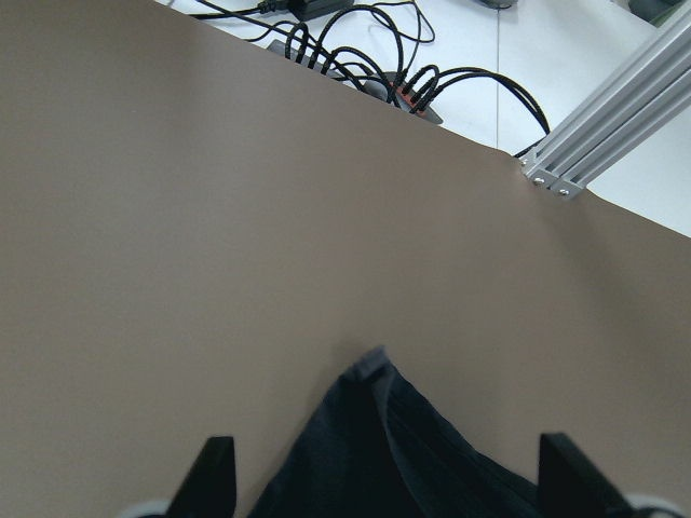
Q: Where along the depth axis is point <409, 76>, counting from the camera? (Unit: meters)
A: From the viewpoint of this photo, point <409, 76> is 0.669 meters away.
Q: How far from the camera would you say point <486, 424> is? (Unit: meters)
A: Point <486, 424> sits 0.390 meters from the camera.
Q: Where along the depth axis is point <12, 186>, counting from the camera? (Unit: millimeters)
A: The camera sees point <12, 186> at a depth of 334 millimeters.
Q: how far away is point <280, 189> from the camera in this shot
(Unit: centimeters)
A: Point <280, 189> is at a depth of 42.0 centimeters.
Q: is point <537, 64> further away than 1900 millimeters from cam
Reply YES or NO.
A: NO
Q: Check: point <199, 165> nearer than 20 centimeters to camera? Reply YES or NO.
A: NO
